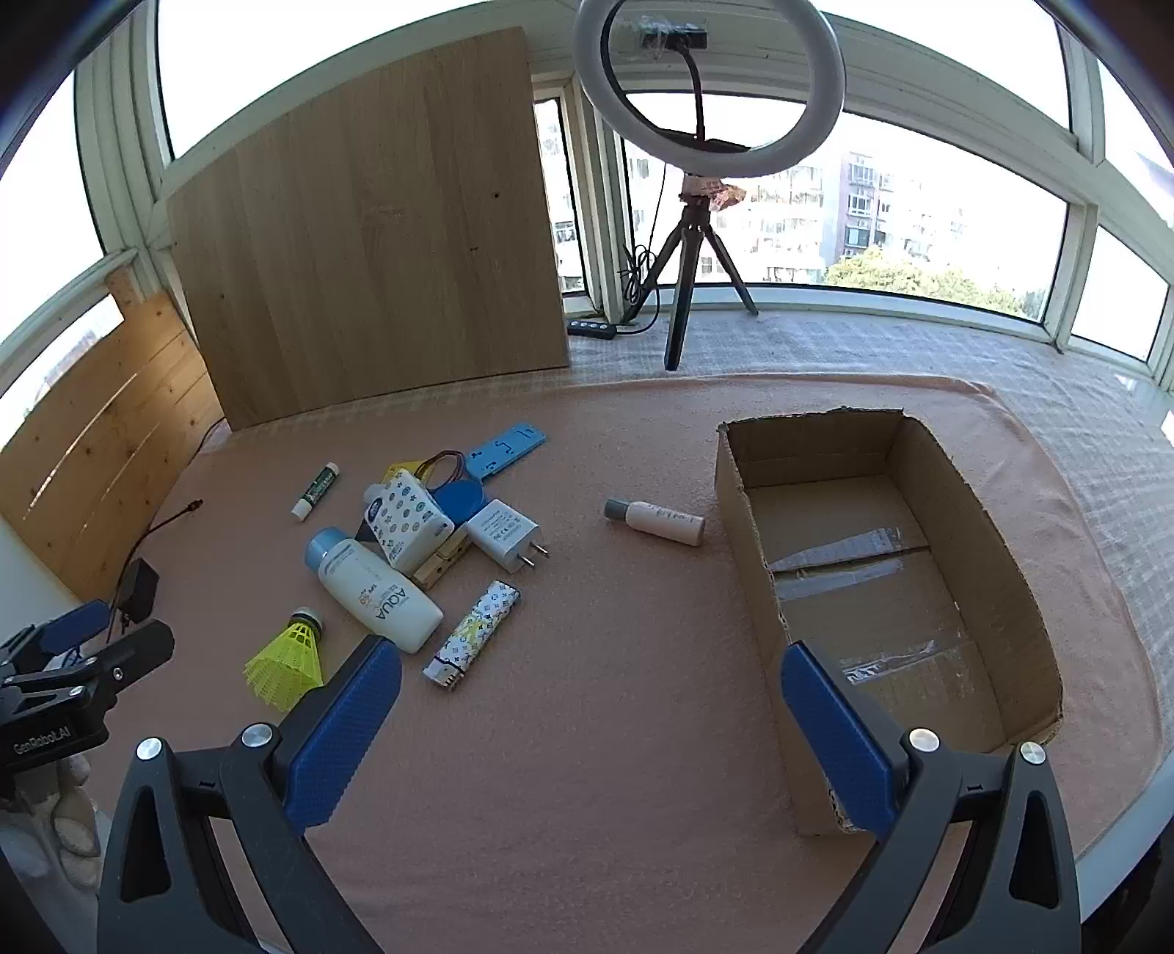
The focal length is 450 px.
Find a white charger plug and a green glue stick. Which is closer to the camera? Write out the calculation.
White charger plug: at (502, 533), depth ≈ 31.1 cm
Green glue stick: at (315, 490), depth ≈ 39.0 cm
Depths: 31.1 < 39.0
Closer to the camera: white charger plug
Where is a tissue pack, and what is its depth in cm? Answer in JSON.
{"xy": [403, 518], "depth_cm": 31.6}
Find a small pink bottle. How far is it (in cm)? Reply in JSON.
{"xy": [657, 519], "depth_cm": 31.0}
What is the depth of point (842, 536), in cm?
29.1
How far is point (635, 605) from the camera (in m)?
0.29
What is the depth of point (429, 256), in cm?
41.5
